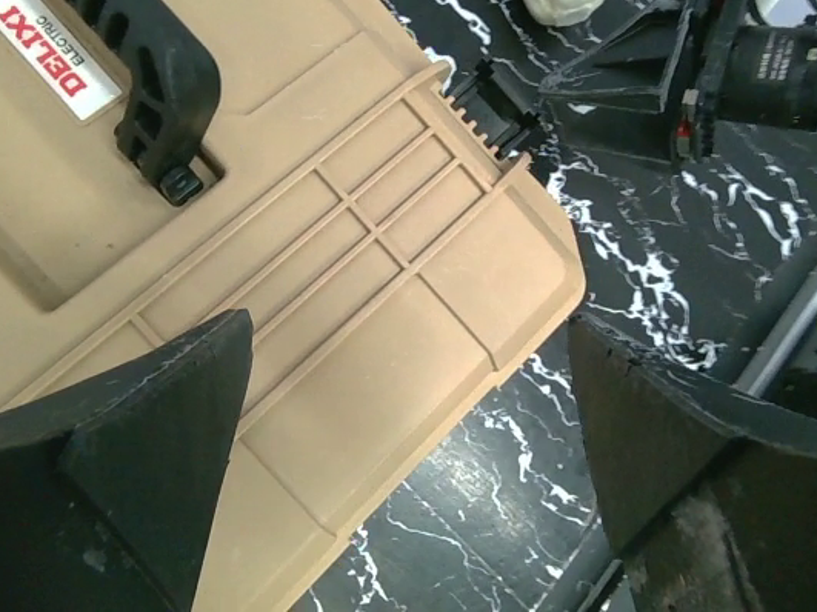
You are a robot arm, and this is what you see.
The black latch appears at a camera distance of 34.7 cm.
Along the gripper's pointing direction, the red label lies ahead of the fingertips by 12.6 cm.
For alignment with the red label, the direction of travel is left.
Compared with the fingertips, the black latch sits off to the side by 4.2 cm right.
